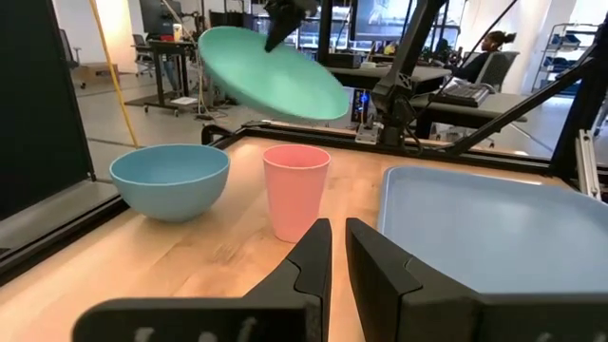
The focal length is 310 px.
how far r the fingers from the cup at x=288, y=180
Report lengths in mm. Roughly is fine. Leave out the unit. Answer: 234
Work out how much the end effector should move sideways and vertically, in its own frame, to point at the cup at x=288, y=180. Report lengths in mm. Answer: 31 to the left, 68 down
